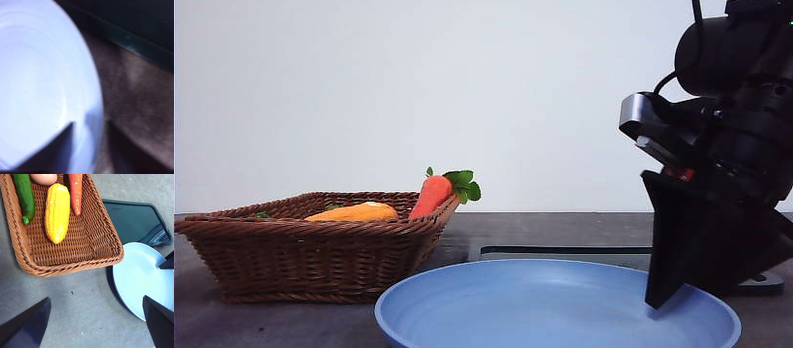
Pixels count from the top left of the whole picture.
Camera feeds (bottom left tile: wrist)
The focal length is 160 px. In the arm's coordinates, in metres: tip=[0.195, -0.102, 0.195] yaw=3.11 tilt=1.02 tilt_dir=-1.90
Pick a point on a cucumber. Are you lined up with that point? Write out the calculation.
Cucumber: pixel (25, 196)
Where the gripper would land, going straight down: (49, 339)
Error right in the picture ≈ -0.093 m
Error up in the picture ≈ 0.234 m
Picture right, in the arm's axes = (cos(yaw), sin(yaw)) = (cos(3.11), sin(3.11)) = (-1.000, 0.032)
Picture up, in the arm's axes = (-sin(yaw), cos(yaw)) = (-0.032, -1.000)
Move = error right · picture right + error up · picture up = -0.093 · (-1.000, 0.032) + 0.234 · (-0.032, -1.000) = (0.086, -0.237) m
New position = tip + move = (0.195, -0.102) + (0.086, -0.237) = (0.281, -0.339) m
Distance to move = √(0.086² + (-0.237)²) = 0.252 m
Lined up (within 0.02 m)? 0.252 ≥ 0.02, so no
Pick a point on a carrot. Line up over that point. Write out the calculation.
Carrot: pixel (75, 192)
Where the gripper would land, going straight down: (49, 339)
Error right in the picture ≈ 0.000 m
Error up in the picture ≈ 0.294 m
Picture right, in the arm's axes = (cos(yaw), sin(yaw)) = (cos(3.11), sin(3.11)) = (-1.000, 0.032)
Picture up, in the arm's axes = (-sin(yaw), cos(yaw)) = (-0.032, -1.000)
Move = error right · picture right + error up · picture up = 0.000 · (-1.000, 0.032) + 0.294 · (-0.032, -1.000) = (-0.009, -0.294) m
New position = tip + move = (0.195, -0.102) + (-0.009, -0.294) = (0.186, -0.396) m
Distance to move = √((-0.009)² + (-0.294)²) = 0.294 m
Lined up already (within 0.02 m)? 0.294 ≥ 0.02, so no
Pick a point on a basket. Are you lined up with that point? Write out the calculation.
Basket: pixel (102, 243)
Where the gripper would land, going straight down: (49, 339)
Error right in the picture ≈ 0.072 m
Error up in the picture ≈ 0.184 m
Picture right, in the arm's axes = (cos(yaw), sin(yaw)) = (cos(3.11), sin(3.11)) = (-1.000, 0.032)
Picture up, in the arm's axes = (-sin(yaw), cos(yaw)) = (-0.032, -1.000)
Move = error right · picture right + error up · picture up = 0.072 · (-1.000, 0.032) + 0.184 · (-0.032, -1.000) = (-0.078, -0.182) m
New position = tip + move = (0.195, -0.102) + (-0.078, -0.182) = (0.117, -0.284) m
Distance to move = √((-0.078)² + (-0.182)²) = 0.198 m
Lined up (within 0.02 m)? 0.198 ≥ 0.02, so no
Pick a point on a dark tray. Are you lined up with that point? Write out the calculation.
Dark tray: pixel (134, 221)
Where the gripper would land, going straight down: (49, 339)
Error right in the picture ≈ 0.200 m
Error up in the picture ≈ 0.337 m
Picture right, in the arm's axes = (cos(yaw), sin(yaw)) = (cos(3.11), sin(3.11)) = (-1.000, 0.032)
Picture up, in the arm's axes = (-sin(yaw), cos(yaw)) = (-0.032, -1.000)
Move = error right · picture right + error up · picture up = 0.200 · (-1.000, 0.032) + 0.337 · (-0.032, -1.000) = (-0.211, -0.331) m
New position = tip + move = (0.195, -0.102) + (-0.211, -0.331) = (-0.016, -0.433) m
Distance to move = √((-0.211)² + (-0.331)²) = 0.393 m
Lined up (within 0.02 m)? 0.393 ≥ 0.02, so no
